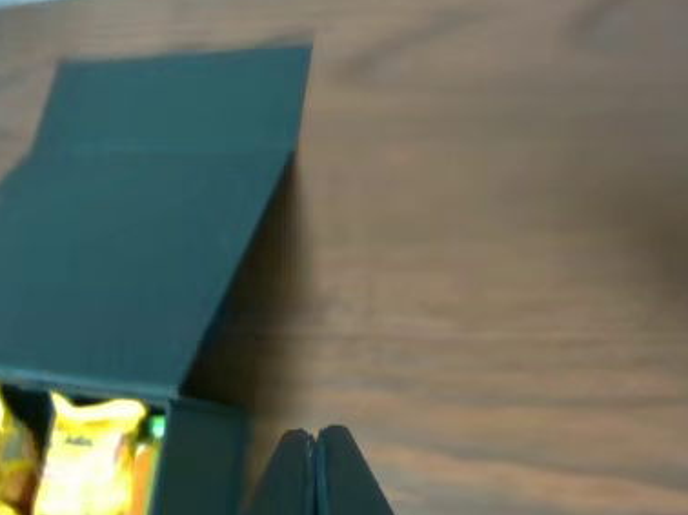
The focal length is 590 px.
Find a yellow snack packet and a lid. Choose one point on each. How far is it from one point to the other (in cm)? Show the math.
Yellow snack packet: pixel (84, 486), depth ≈ 28.5 cm
Lid: pixel (64, 295), depth ≈ 29.8 cm
Difference in the image plane ≈ 9.3 cm
Depth difference = 29.8 − 28.5 = 1.3 cm
Straight-line distance = √(difference in the image plane² + depth difference²) = √(9.3² + 1.3²) = 9.4 cm
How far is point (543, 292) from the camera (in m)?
0.29
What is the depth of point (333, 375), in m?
0.30
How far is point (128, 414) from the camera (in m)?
0.30
